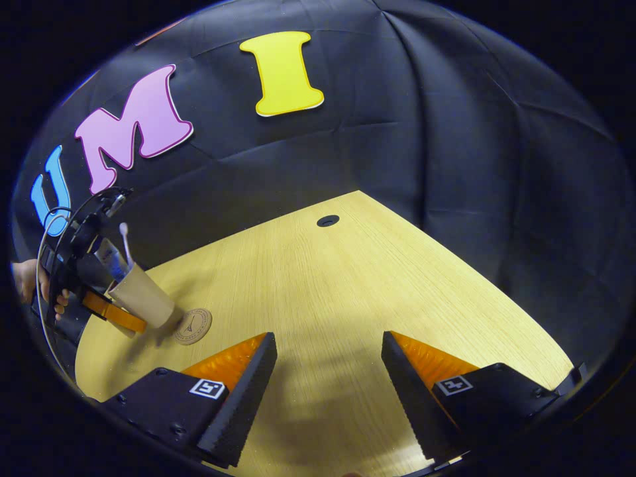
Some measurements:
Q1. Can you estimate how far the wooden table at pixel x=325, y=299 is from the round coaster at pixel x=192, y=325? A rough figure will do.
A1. 0.23 m

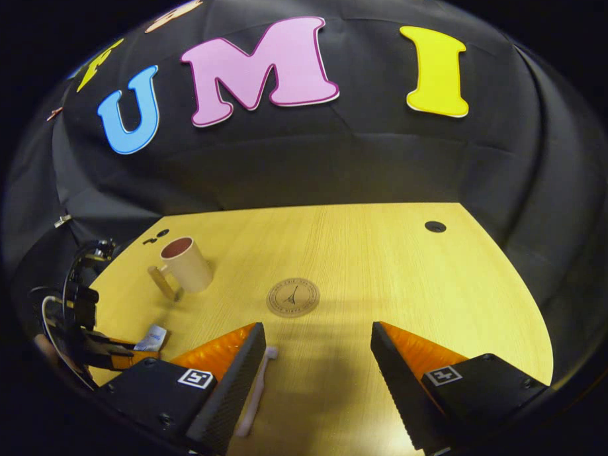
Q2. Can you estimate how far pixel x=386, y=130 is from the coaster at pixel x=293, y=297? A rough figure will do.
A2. 0.45 m

